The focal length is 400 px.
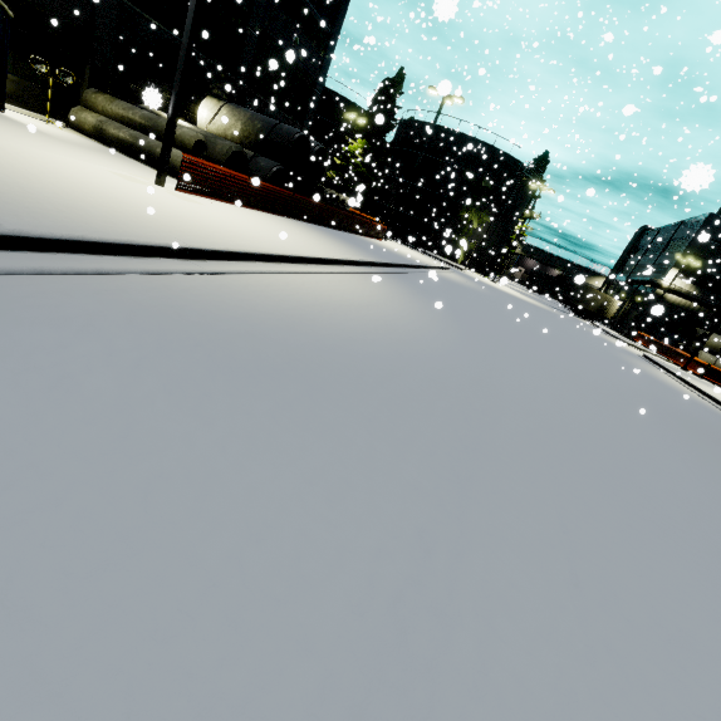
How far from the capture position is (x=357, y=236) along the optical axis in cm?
2249

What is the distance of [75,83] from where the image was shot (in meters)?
15.8

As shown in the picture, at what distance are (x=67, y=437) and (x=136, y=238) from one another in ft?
12.7

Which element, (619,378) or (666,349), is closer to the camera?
(619,378)

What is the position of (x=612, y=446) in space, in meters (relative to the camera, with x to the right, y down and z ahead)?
(3.94, 1.36, 6.40)

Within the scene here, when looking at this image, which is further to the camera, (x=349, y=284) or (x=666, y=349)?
(x=666, y=349)

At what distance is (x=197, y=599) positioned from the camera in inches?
68.1

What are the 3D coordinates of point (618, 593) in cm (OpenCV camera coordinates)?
(191, 173, 299)

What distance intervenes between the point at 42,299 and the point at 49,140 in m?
11.3

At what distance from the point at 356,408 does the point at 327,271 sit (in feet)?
21.9

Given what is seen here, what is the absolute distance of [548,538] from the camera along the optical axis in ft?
10.8

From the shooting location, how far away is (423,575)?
2380 millimetres

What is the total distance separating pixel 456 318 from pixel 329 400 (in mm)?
8700

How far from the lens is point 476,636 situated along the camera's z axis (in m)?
2.15

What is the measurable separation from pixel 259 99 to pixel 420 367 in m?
25.5

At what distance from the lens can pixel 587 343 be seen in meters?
22.0

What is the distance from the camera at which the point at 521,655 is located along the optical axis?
2.15 metres

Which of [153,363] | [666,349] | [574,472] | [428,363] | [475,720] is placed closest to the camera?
[475,720]

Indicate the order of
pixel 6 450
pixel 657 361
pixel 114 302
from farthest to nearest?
pixel 657 361, pixel 114 302, pixel 6 450

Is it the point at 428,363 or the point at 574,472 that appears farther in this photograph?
the point at 428,363

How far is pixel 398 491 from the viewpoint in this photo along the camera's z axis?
3.05 m

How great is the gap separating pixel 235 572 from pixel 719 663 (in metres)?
3.30

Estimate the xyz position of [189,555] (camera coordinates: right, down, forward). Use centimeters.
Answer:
(-82, 94, 188)
